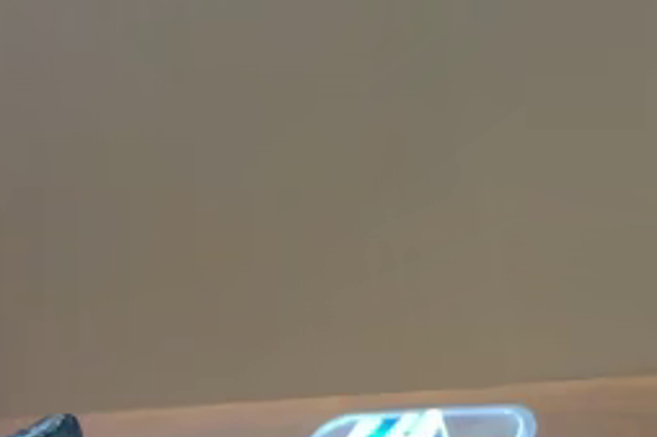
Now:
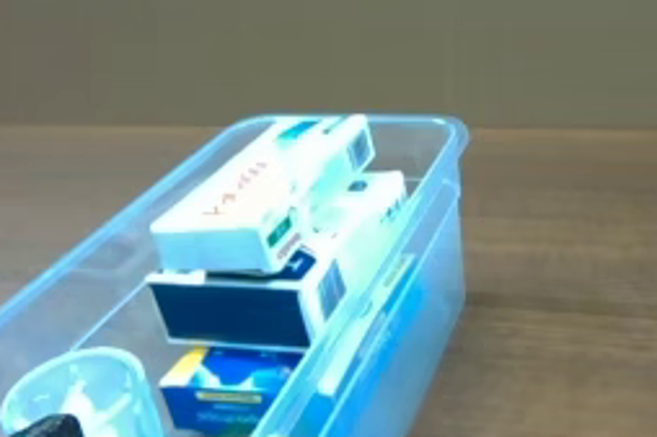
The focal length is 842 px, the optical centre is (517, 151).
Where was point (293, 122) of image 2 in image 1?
[375, 423]
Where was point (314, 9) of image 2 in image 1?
[380, 284]
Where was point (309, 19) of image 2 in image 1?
[376, 293]
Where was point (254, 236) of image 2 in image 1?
out of view
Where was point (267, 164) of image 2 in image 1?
out of view
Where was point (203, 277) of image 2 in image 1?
out of view
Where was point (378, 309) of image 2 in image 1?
out of view
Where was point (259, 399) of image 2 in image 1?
out of view
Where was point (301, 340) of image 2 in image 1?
out of view
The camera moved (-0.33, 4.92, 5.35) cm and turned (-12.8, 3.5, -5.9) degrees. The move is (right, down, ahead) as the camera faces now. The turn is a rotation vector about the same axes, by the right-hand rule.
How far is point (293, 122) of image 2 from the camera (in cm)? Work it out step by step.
Same point in image 1: (375, 423)
Lens distortion: small
Without the rotation = (375, 423) rotated by (12.8, -3.5, 5.9) degrees = (312, 211)
Shift in y = 211 − 122 = 89 px
Pixels from centre = 211 − 151 = 60 px
Depth = (focal length × move down − pixels from centre × move ahead) ÷ shift = (842 × 4.92 − 60 × 5.35) ÷ 89 = (4142.64 − 321) ÷ 89 = 3821.64 ÷ 89 = 42.9 cm
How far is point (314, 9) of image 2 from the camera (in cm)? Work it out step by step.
Same point in image 1: (380, 284)
Lens distortion: small
Without the rotation = (380, 284) rotated by (12.8, -3.5, 5.9) degrees = (325, 78)
Shift in y = 78 − 9 = 69 px
Pixels from centre = 78 − 151 = -73 px
Depth = (focal length × move down − pixels from centre × move ahead) ÷ shift = (842 × 4.92 − (-73) × 5.35) ÷ 69 = (4142.64 − (-390.55)) ÷ 69 = 4533.19 ÷ 69 = 65.7 cm
